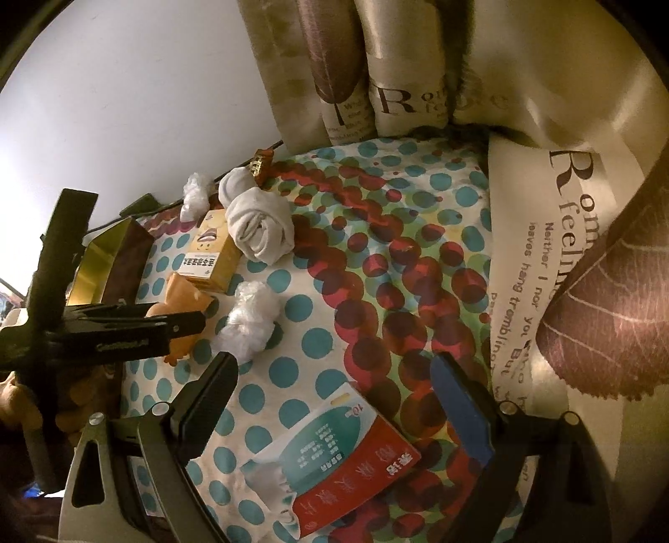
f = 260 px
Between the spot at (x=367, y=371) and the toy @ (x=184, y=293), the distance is 16.2 centimeters.
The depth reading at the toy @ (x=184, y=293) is 19.3 centimeters.
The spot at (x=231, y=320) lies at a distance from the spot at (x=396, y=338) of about 12.3 centimeters.
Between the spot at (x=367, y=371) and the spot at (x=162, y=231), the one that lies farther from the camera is the spot at (x=162, y=231).
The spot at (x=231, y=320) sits 18.2 centimeters from the camera.
